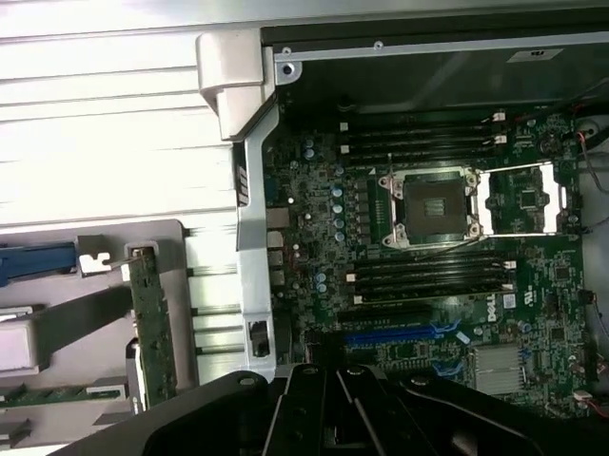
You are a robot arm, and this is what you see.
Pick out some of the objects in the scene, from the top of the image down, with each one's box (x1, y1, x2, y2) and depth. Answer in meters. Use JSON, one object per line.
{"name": "gray plastic part", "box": [196, 28, 275, 141], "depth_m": 0.200}
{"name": "green computer motherboard", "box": [264, 109, 596, 417], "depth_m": 0.355}
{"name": "gray plastic part", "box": [0, 219, 198, 445], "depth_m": 0.366}
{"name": "blue plastic part", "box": [0, 243, 77, 287], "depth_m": 0.256}
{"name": "green circuit board", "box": [128, 247, 176, 408], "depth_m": 0.309}
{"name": "gray plastic part", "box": [0, 287, 132, 377], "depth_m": 0.225}
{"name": "blue plastic part", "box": [344, 319, 461, 346], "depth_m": 0.351}
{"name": "blue plastic part", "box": [432, 362, 463, 377], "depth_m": 0.352}
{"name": "green circuit board", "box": [0, 386, 121, 408], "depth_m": 0.352}

